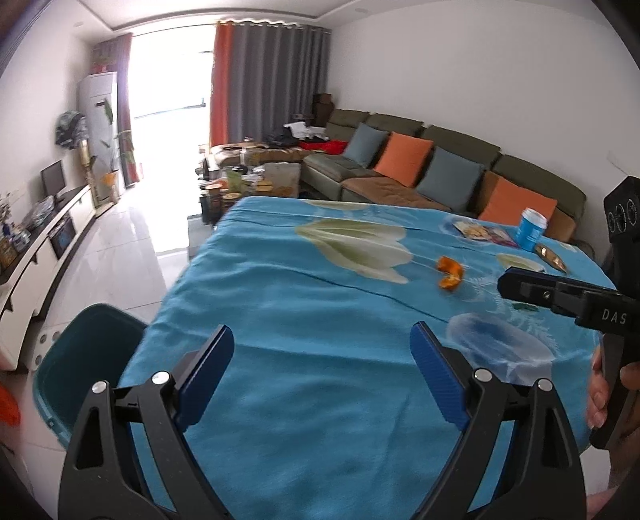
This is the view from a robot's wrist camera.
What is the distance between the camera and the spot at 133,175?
Depth: 2.47 m.

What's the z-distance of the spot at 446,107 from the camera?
It's 1.63 m away.

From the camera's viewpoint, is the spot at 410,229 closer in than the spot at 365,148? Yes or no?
yes

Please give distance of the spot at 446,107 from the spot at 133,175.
Straight line: 3.71 m.

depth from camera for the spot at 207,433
Roughly 0.11 m from the viewpoint.

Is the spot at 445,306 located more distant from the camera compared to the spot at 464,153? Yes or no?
no

